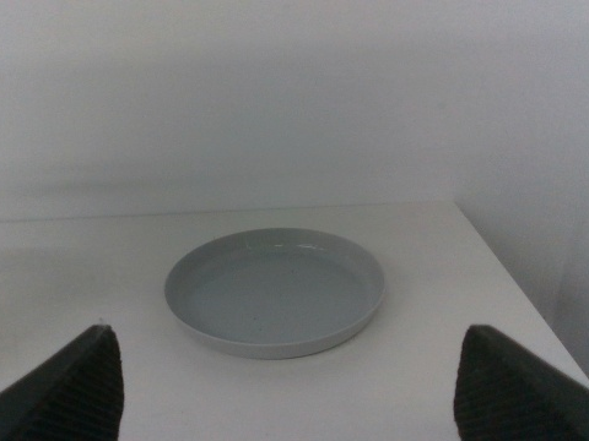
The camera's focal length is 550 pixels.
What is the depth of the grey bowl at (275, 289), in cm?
46.4
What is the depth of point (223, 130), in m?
0.620
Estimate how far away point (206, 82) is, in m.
0.595
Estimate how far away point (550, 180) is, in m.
0.641
